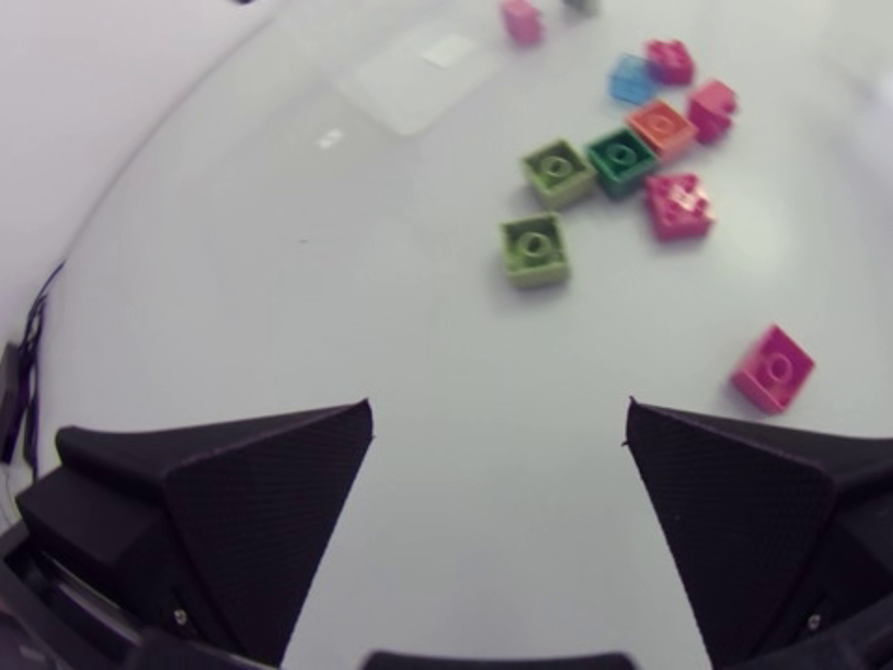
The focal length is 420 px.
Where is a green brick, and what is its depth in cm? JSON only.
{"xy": [534, 241], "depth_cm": 21.8}
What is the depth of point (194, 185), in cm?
34.6
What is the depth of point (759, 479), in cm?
5.3
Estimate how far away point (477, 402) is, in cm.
21.4
